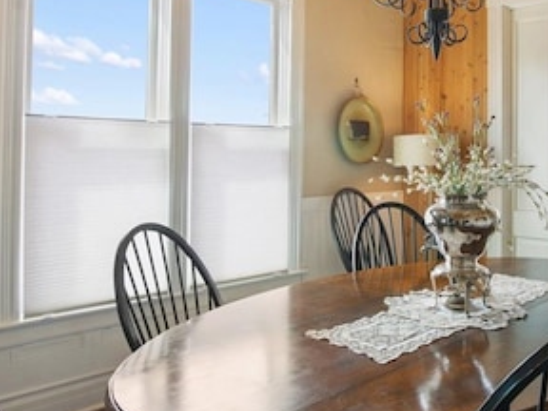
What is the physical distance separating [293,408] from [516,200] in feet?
10.7

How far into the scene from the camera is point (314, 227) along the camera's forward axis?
13.5ft

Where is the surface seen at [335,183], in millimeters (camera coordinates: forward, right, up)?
(4231, 469, 162)

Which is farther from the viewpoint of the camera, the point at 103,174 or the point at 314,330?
the point at 103,174

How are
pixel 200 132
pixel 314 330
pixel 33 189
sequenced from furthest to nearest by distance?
pixel 200 132 > pixel 33 189 > pixel 314 330

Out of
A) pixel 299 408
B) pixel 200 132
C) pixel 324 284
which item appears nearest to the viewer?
pixel 299 408

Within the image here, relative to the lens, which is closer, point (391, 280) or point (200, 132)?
point (391, 280)

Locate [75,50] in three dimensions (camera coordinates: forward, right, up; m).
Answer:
(3.15, -0.97, 0.79)

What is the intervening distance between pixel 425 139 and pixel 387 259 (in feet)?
3.01

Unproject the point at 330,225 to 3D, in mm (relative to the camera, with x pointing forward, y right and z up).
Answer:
(4199, 423, -142)

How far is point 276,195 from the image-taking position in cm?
395

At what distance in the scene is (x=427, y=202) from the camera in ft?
15.1

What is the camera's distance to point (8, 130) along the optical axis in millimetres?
2933

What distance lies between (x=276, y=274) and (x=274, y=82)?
129 centimetres

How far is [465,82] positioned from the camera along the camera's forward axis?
14.0ft

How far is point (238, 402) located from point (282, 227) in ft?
8.81

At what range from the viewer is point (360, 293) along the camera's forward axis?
7.24 feet

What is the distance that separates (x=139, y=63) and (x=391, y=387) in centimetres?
256

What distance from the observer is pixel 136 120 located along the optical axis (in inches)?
132

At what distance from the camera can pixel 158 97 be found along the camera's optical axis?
3437mm

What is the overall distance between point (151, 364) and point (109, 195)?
6.03 ft

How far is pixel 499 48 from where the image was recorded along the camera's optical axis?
13.0 ft

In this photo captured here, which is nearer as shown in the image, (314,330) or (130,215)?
(314,330)
